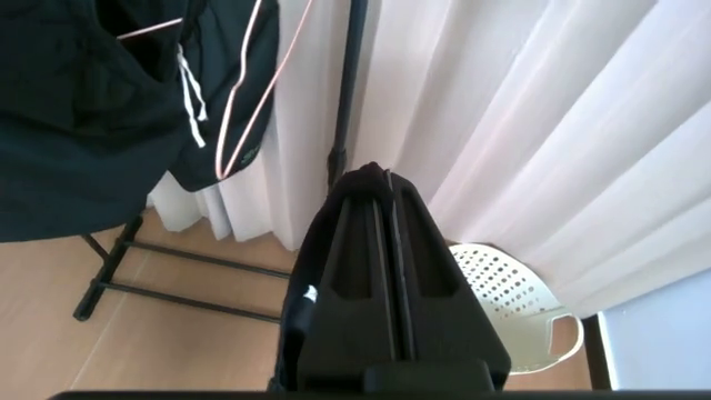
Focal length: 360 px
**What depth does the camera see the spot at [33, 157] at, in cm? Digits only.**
51.3

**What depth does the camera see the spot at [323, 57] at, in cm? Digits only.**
74.9

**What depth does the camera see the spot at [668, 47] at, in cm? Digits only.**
56.4

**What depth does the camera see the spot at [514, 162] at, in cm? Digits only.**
83.8

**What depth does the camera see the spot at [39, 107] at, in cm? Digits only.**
44.1

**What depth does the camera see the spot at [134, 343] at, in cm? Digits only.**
117.1

